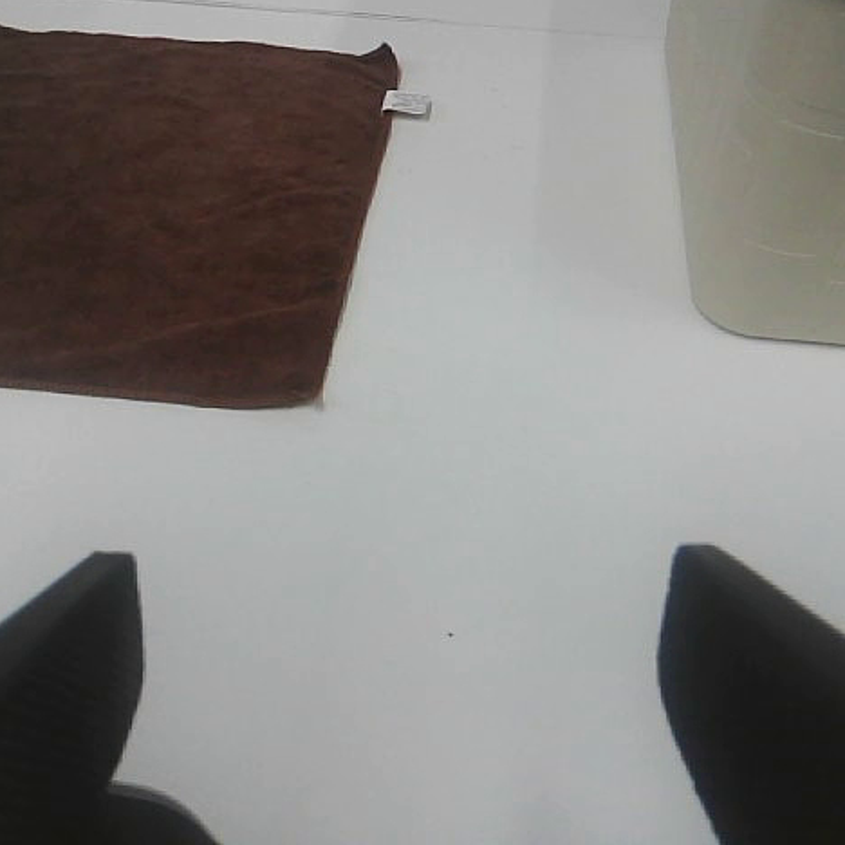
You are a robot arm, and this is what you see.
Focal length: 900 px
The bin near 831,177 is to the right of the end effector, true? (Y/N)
Y.
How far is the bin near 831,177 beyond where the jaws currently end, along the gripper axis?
10.7 inches.
